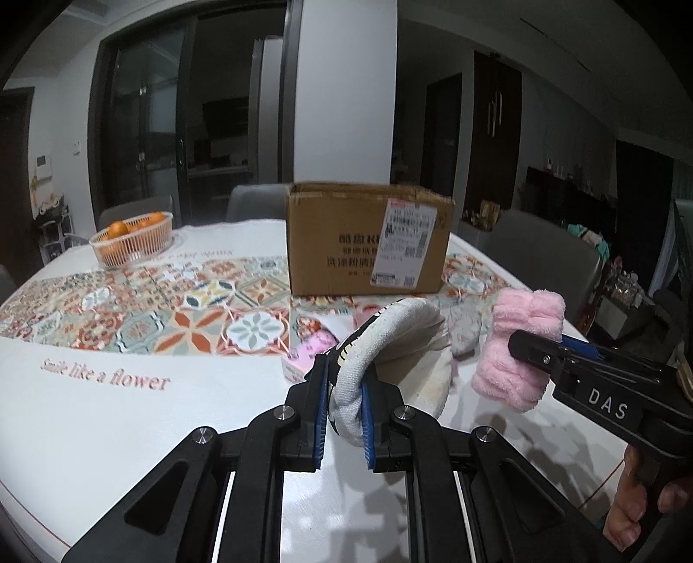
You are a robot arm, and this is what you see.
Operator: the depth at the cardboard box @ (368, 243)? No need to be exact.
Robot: Approximately 35 cm
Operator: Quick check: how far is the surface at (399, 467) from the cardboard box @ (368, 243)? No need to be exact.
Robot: Approximately 31 cm
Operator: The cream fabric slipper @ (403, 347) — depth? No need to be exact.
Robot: Approximately 14 cm
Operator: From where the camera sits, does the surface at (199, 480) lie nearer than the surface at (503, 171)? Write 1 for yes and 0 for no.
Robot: 1
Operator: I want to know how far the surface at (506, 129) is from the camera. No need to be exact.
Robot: Approximately 202 cm
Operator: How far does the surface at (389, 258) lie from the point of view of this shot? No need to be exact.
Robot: Approximately 37 cm
